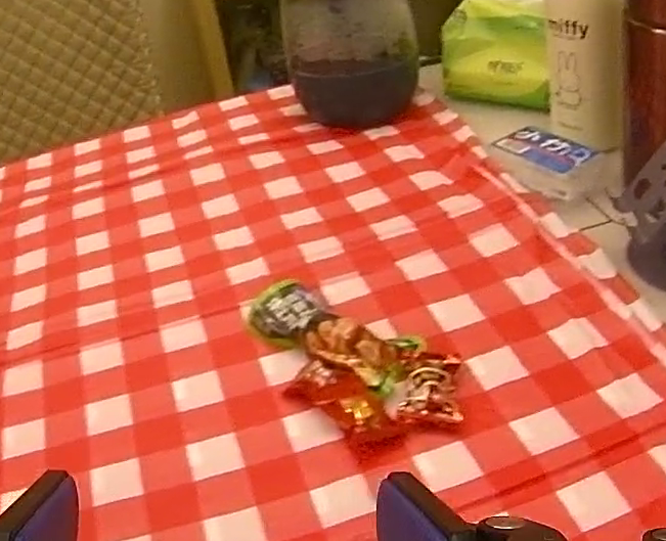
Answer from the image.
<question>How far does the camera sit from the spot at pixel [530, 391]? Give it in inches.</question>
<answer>Around 16.3 inches.</answer>
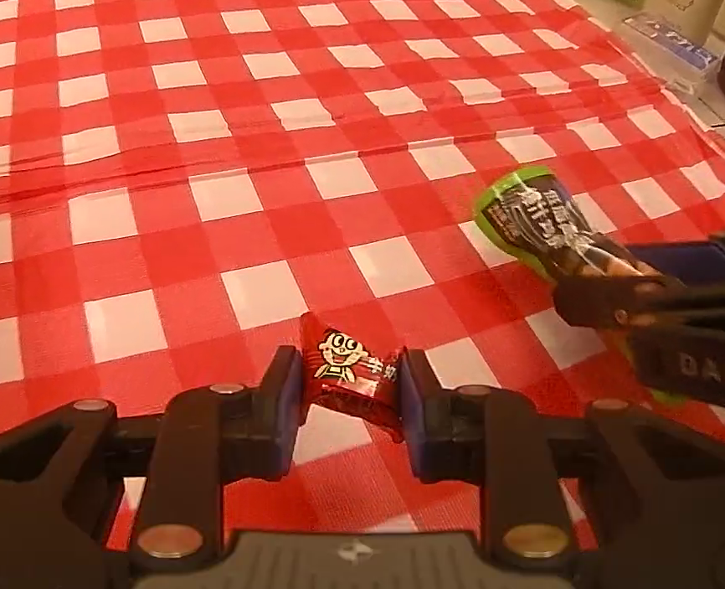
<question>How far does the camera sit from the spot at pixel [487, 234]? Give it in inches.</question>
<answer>Around 10.3 inches.</answer>
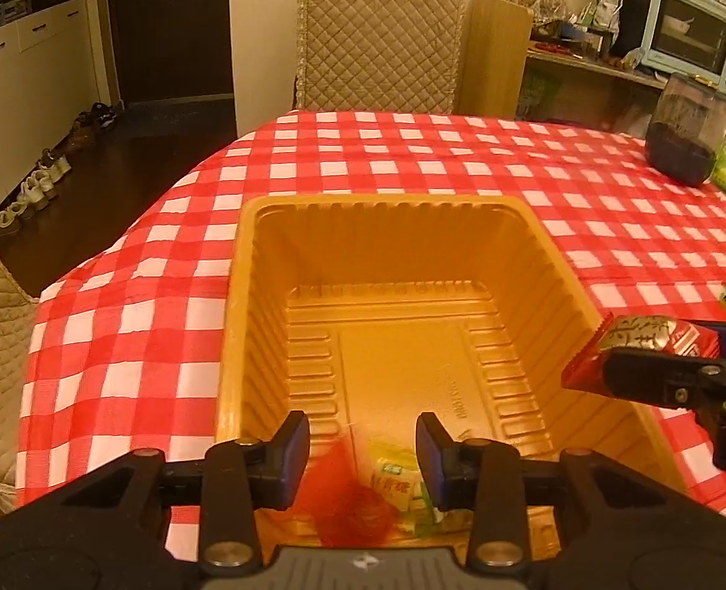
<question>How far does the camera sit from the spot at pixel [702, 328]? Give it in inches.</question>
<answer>Around 6.0 inches.</answer>
